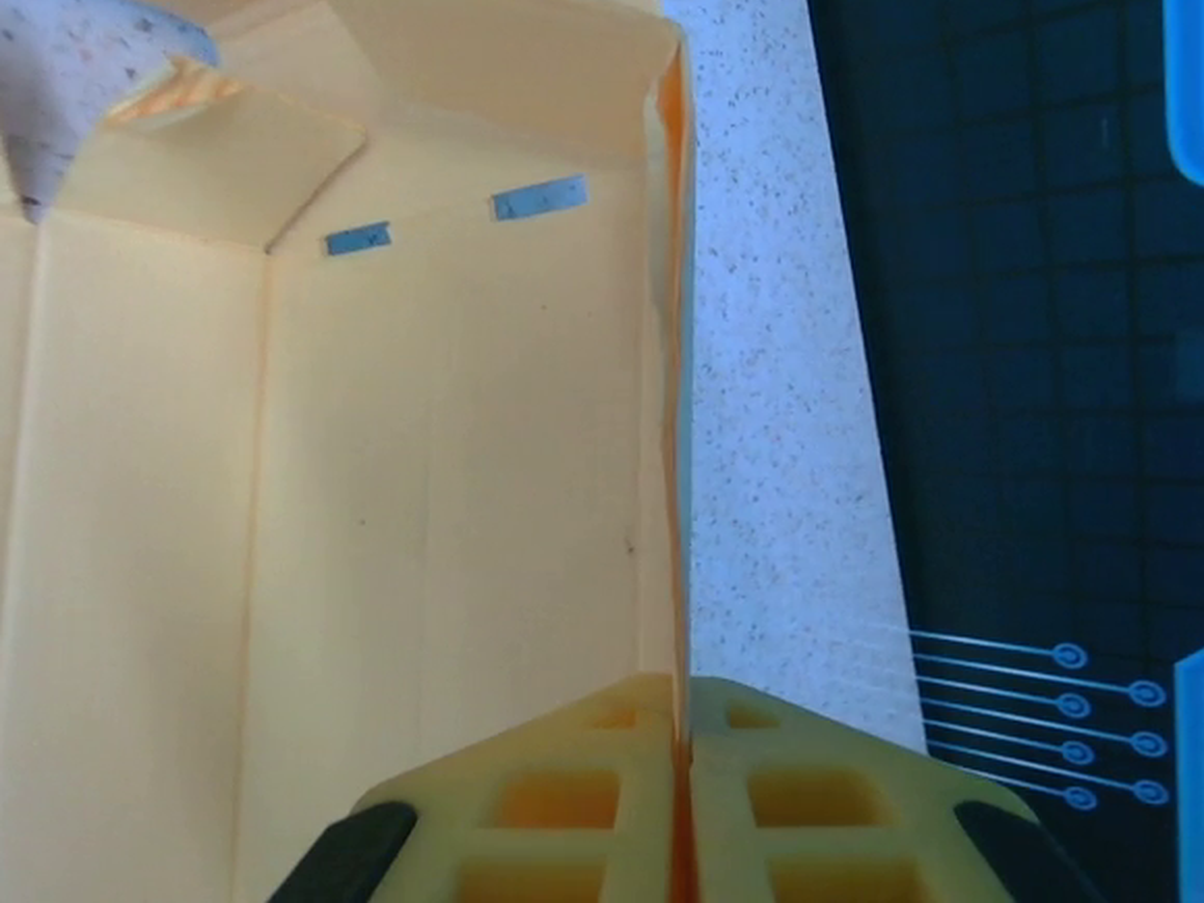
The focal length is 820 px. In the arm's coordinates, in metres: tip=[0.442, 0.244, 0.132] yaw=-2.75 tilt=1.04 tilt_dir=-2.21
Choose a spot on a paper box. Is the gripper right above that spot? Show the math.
Paper box: at (343, 441)
Where the gripper would land: (213, 599)
Offset right in the image ≈ 0.014 m
Offset up in the image ≈ 0.030 m
Image right, in the arm's axes = (cos(yaw), sin(yaw)) = (cos(-2.75), sin(-2.75)) = (-0.924, -0.382)
Image up, in the arm's axes = (-sin(yaw), cos(yaw)) = (0.382, -0.924)
Move = offset right · image right + offset up · image up = 0.014 · (-0.924, -0.382) + 0.030 · (0.382, -0.924) = (-0.001, -0.033) m
Goal = tip + move = (0.442, 0.244) + (-0.001, -0.033) = (0.441, 0.211) m
Distance to move = √((-0.001)² + (-0.033)²) = 0.033 m
Lined up (within 0.02 m)? 0.033 ≥ 0.02, so no
